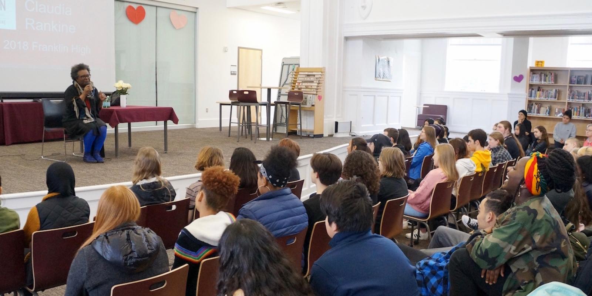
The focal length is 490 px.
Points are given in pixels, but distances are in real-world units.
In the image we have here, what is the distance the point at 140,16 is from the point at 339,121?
505 centimetres

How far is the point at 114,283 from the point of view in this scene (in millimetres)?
1960

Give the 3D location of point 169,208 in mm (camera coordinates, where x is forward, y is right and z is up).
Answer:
(3170, -818, -393)

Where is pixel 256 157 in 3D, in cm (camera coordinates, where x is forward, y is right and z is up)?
(752, -60, -15)

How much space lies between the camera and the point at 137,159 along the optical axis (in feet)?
10.8

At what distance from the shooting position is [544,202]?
6.93 ft

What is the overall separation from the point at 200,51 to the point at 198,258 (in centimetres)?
1048

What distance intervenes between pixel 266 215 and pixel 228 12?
36.3ft

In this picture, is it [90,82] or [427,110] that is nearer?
[90,82]

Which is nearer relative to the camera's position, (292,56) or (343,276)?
(343,276)

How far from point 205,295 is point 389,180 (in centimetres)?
196

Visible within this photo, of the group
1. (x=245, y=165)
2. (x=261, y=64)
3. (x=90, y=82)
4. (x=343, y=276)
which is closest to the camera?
(x=343, y=276)

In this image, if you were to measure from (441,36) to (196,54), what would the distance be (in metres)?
5.80

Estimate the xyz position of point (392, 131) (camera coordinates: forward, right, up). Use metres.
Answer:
(5.81, 1.14, 0.19)

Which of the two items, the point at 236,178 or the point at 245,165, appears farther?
the point at 245,165

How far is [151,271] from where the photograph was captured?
2062mm

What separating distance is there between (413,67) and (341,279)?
44.1 feet

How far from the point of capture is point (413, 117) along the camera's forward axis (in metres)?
14.7

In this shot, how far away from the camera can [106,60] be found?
9828 mm

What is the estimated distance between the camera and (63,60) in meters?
9.16

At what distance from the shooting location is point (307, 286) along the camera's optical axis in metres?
1.40

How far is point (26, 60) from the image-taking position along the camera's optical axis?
8.70 m

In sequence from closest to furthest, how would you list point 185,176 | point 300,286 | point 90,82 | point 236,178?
point 300,286 < point 236,178 < point 185,176 < point 90,82
